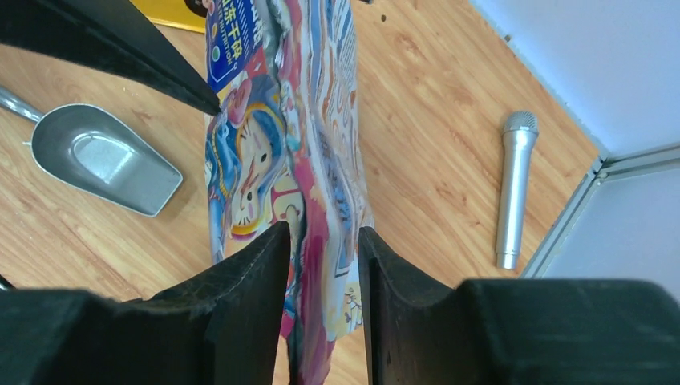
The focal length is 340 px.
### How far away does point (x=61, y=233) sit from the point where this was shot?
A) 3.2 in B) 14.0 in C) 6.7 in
B) 14.0 in

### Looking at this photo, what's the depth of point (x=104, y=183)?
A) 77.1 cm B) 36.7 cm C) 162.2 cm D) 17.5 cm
B) 36.7 cm

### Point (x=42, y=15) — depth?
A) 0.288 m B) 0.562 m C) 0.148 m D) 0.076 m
D) 0.076 m

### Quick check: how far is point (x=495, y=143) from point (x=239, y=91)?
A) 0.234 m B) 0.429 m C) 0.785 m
B) 0.429 m

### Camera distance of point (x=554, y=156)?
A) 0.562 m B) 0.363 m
A) 0.562 m

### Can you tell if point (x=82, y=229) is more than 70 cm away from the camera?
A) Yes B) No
B) No

